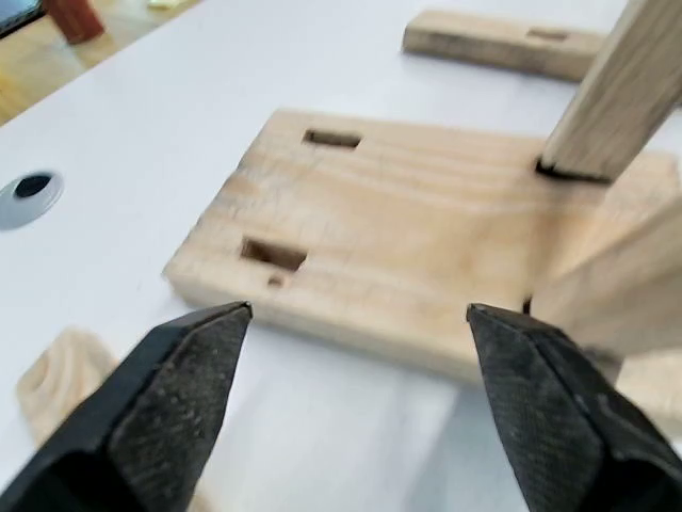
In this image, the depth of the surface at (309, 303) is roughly 14.0cm.
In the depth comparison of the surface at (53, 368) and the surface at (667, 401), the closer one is the surface at (667, 401).
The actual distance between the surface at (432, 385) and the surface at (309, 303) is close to 6.7cm.
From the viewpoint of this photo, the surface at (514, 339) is 7.2cm away.
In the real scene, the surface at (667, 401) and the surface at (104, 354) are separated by 22.8cm, point to point.
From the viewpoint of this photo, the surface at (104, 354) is 15.5cm away.
